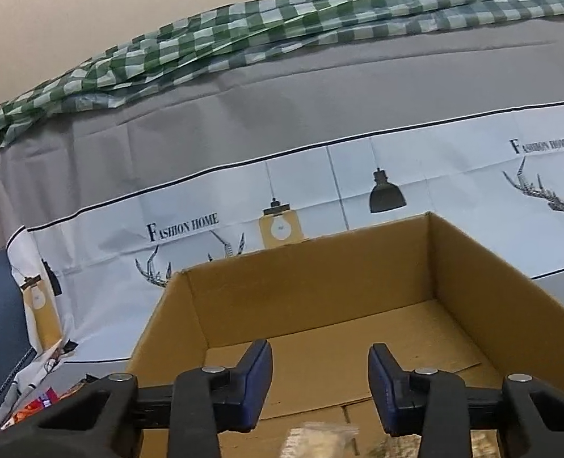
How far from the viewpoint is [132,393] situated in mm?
87

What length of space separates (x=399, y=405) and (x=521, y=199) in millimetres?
616

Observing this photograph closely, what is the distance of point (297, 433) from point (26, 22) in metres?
1.014

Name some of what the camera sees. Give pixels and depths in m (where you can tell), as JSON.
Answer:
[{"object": "clear-wrapped snack", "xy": [319, 442]}, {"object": "cardboard box", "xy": [438, 303], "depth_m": 0.440}]

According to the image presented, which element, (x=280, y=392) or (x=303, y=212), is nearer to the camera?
(x=280, y=392)

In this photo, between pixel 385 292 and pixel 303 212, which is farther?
pixel 303 212

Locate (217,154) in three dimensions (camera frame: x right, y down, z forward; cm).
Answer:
(-10.3, -11.8, 66.3)

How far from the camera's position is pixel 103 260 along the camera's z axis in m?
0.671

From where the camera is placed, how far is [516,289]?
266 mm

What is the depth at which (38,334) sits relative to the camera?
56.4 cm

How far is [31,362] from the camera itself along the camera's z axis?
0.545m

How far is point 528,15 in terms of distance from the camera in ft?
2.104

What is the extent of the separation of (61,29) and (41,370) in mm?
718

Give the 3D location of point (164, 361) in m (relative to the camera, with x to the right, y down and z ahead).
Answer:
(-0.098, 0.107, 0.329)

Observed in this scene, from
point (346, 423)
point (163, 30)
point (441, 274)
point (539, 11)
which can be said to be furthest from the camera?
point (163, 30)

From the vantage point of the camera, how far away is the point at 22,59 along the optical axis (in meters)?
0.801

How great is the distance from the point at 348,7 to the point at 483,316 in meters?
0.558

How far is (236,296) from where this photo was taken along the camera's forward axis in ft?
1.461
